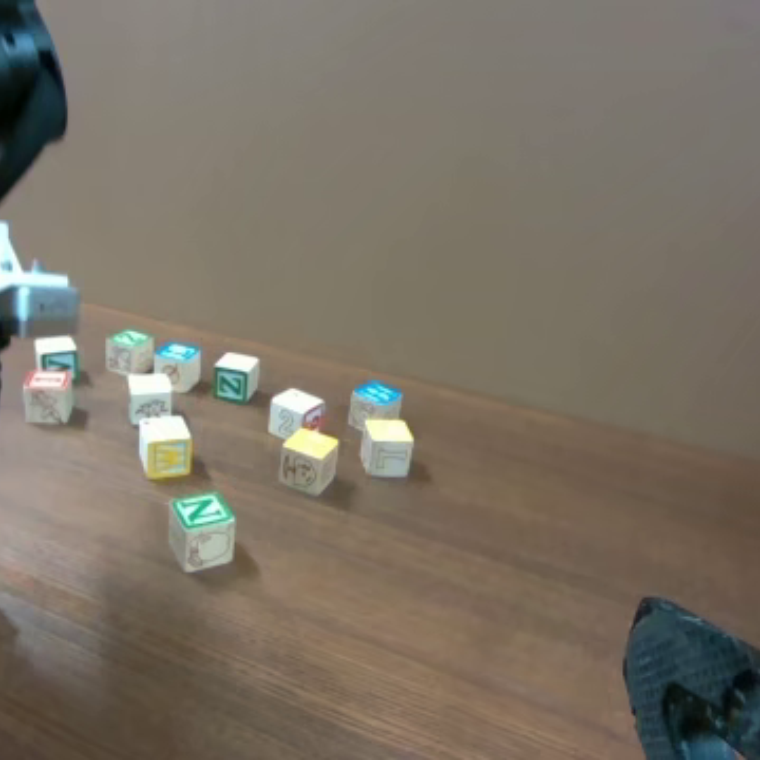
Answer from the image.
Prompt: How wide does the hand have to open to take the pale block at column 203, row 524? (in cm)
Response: 3.6cm

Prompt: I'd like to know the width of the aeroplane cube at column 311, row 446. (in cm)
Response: 3.7cm

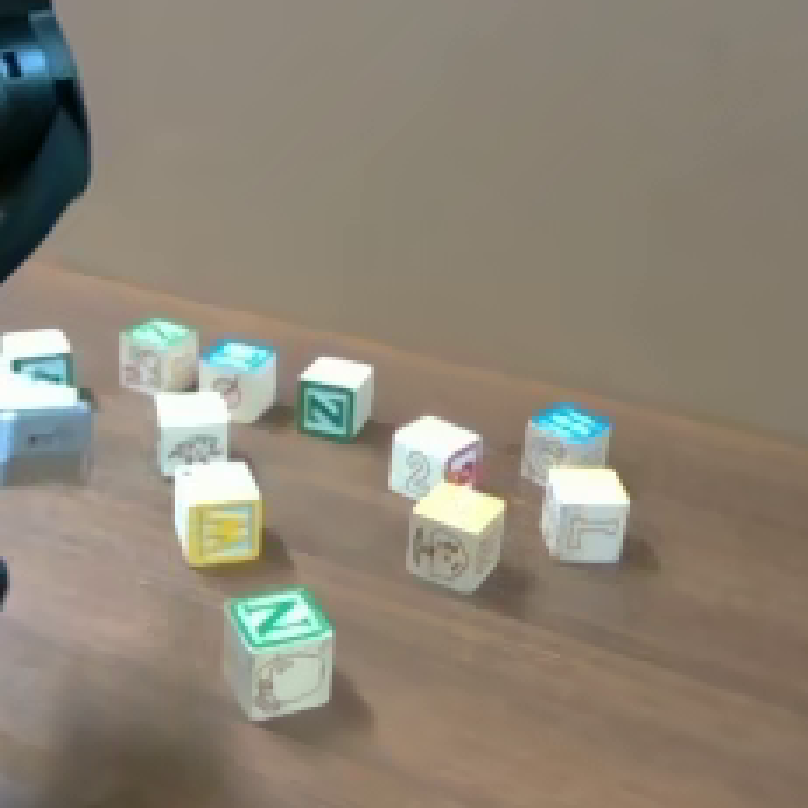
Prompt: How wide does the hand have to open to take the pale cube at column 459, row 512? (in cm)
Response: 3.7cm

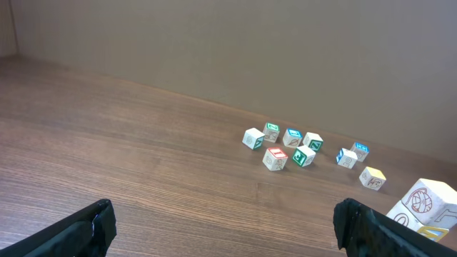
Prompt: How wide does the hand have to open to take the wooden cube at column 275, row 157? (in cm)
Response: 3.9cm

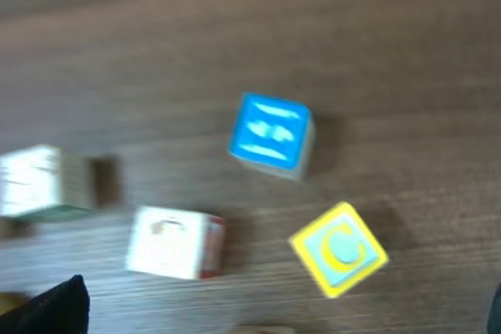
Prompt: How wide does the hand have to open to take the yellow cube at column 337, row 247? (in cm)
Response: 3.0cm

